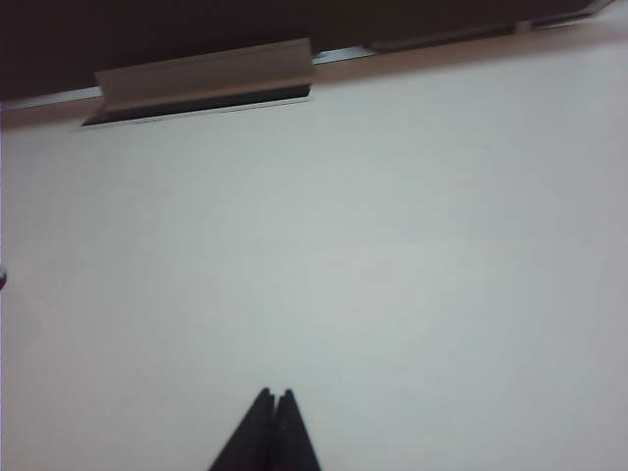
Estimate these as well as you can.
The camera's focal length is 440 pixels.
Checking: how far is the spot at (100, 289) from my camera right now? Measure in mm. No need to be exact. Number only.
Answer: 375
Would you say the spot at (172, 192) sits under 200 mm away from the camera? (yes/no)
Answer: No.
Distance between the spot at (250, 142) and the spot at (106, 298) please
Measure in mm. No need to be exact. Number only.
Answer: 265
Range to the spot at (28, 391)? Measure in mm. No need to be exact. Number only.
Answer: 302
